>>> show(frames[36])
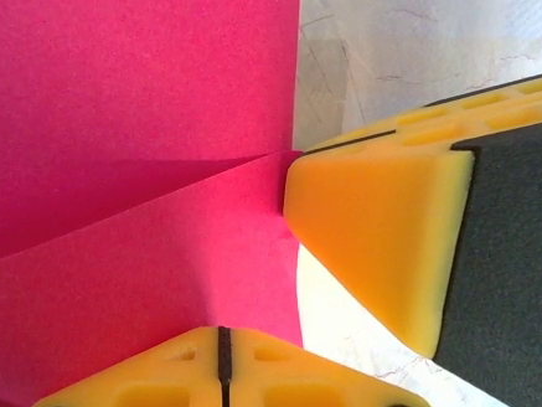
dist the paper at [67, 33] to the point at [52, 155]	1.8 cm
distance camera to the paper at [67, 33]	6.5 cm
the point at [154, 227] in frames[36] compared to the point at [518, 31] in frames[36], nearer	the point at [154, 227] in frames[36]
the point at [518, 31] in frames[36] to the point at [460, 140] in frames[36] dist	13.8 cm
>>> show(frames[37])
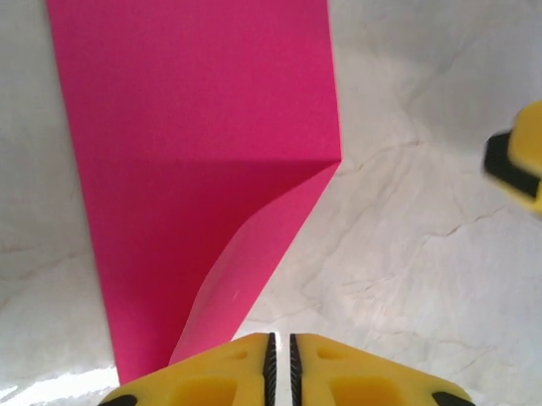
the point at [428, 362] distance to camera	20.2 cm
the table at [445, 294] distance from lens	20.3 cm
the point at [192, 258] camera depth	13.4 cm
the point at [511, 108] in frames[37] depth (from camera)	21.6 cm
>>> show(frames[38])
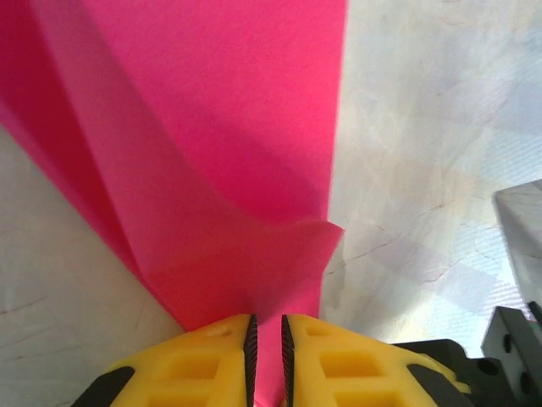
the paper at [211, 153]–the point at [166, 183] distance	1.2 cm
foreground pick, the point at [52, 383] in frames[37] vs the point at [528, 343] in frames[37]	the point at [52, 383] in frames[37]
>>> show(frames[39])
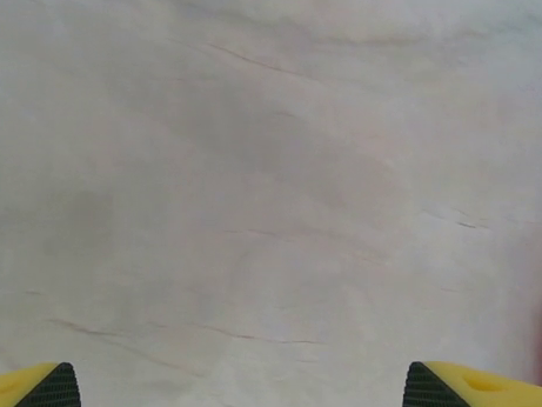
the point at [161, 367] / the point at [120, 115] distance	7.8 cm
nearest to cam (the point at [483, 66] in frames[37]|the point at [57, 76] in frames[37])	the point at [57, 76] in frames[37]
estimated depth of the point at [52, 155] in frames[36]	6.8 cm
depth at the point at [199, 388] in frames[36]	6.9 cm
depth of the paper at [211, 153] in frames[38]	7.2 cm
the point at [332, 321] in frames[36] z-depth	13.8 cm
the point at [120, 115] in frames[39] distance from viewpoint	13.7 cm
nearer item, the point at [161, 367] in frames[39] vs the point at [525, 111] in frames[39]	the point at [161, 367] in frames[39]
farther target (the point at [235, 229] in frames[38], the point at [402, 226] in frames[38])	the point at [402, 226] in frames[38]
